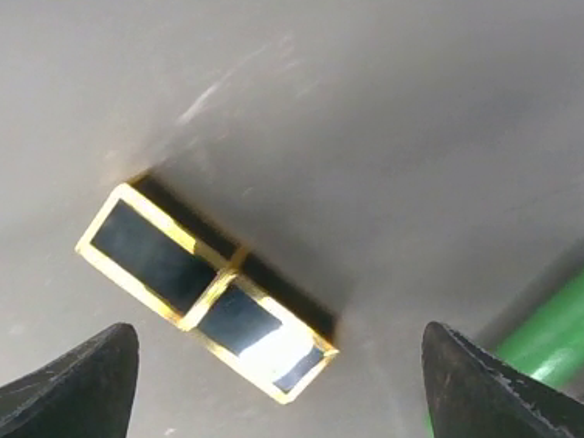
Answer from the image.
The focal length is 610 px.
<question>What's the distance from my viewpoint to the spot at (570, 324) in centimeters? Answer in JSON.</question>
<answer>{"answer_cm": 16.3}</answer>
<question>Measure the spot at (126, 203) to the spot at (247, 37), straight line. Give it in centimeters. Answer in JSON.</question>
<answer>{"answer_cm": 5.6}</answer>
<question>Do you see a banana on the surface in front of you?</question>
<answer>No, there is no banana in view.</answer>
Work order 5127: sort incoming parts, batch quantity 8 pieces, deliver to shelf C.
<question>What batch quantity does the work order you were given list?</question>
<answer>The work order lists a batch quantity of 8 pieces.</answer>
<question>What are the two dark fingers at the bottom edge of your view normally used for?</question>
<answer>They are normally used for gripping and picking up objects.</answer>
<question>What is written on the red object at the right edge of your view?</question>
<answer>That object is green, with no visible writing.</answer>
